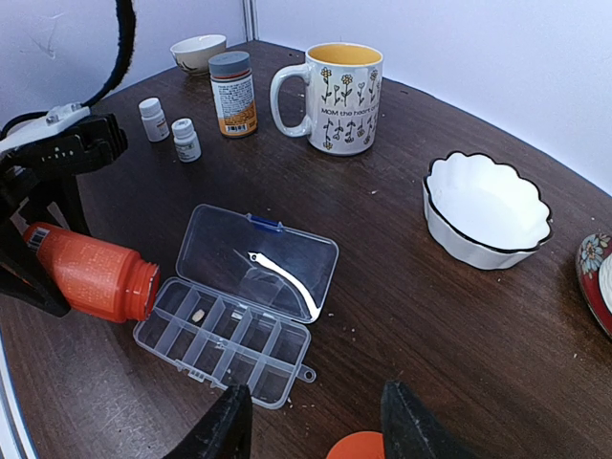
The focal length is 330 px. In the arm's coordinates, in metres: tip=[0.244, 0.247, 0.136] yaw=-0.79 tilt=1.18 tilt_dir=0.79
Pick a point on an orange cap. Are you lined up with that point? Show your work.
Orange cap: pixel (361, 445)
Spot straight below the gripper: (319, 441)
Error right in the picture ≈ 0.028 m
Error up in the picture ≈ -0.004 m
Picture right, in the arm's axes = (cos(yaw), sin(yaw)) = (cos(-0.79), sin(-0.79)) = (0.704, -0.710)
Picture up, in the arm's axes = (-sin(yaw), cos(yaw)) = (0.710, 0.704)
Move = error right · picture right + error up · picture up = 0.028 · (0.704, -0.710) + (-0.004) · (0.710, 0.704) = (0.017, -0.023) m
New position = tip + move = (0.244, 0.247) + (0.017, -0.023) = (0.261, 0.224) m
Distance to move = √(0.017² + (-0.023)²) = 0.029 m
Lined up (within 0.02 m)? 0.029 ≥ 0.02, so no
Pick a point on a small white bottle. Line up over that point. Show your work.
Small white bottle: pixel (151, 114)
Spot straight below the gripper: (319, 441)
Error right in the picture ≈ -0.222 m
Error up in the picture ≈ 0.359 m
Picture right, in the arm's axes = (cos(yaw), sin(yaw)) = (cos(-0.79), sin(-0.79)) = (0.704, -0.710)
Picture up, in the arm's axes = (-sin(yaw), cos(yaw)) = (0.710, 0.704)
Move = error right · picture right + error up · picture up = -0.222 · (0.704, -0.710) + 0.359 · (0.710, 0.704) = (0.099, 0.410) m
New position = tip + move = (0.244, 0.247) + (0.099, 0.410) = (0.343, 0.657) m
Distance to move = √(0.099² + 0.410²) = 0.422 m
Lined up before moving (within 0.02 m)? 0.422 ≥ 0.02, so no
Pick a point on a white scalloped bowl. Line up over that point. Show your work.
White scalloped bowl: pixel (488, 215)
Spot straight below the gripper: (319, 441)
Error right in the picture ≈ 0.186 m
Error up in the picture ≈ 0.200 m
Picture right, in the arm's axes = (cos(yaw), sin(yaw)) = (cos(-0.79), sin(-0.79)) = (0.704, -0.710)
Picture up, in the arm's axes = (-sin(yaw), cos(yaw)) = (0.710, 0.704)
Move = error right · picture right + error up · picture up = 0.186 · (0.704, -0.710) + 0.200 · (0.710, 0.704) = (0.273, 0.009) m
New position = tip + move = (0.244, 0.247) + (0.273, 0.009) = (0.517, 0.256) m
Distance to move = √(0.273² + 0.009²) = 0.273 m
Lined up before moving (within 0.02 m)? 0.273 ≥ 0.02, so no
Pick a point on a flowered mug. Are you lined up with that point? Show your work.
Flowered mug: pixel (340, 74)
Spot straight below the gripper: (319, 441)
Error right in the picture ≈ 0.030 m
Error up in the picture ≈ 0.297 m
Picture right, in the arm's axes = (cos(yaw), sin(yaw)) = (cos(-0.79), sin(-0.79)) = (0.704, -0.710)
Picture up, in the arm's axes = (-sin(yaw), cos(yaw)) = (0.710, 0.704)
Move = error right · picture right + error up · picture up = 0.030 · (0.704, -0.710) + 0.297 · (0.710, 0.704) = (0.232, 0.188) m
New position = tip + move = (0.244, 0.247) + (0.232, 0.188) = (0.476, 0.435) m
Distance to move = √(0.232² + 0.188²) = 0.299 m
Lined up (within 0.02 m)? 0.299 ≥ 0.02, so no
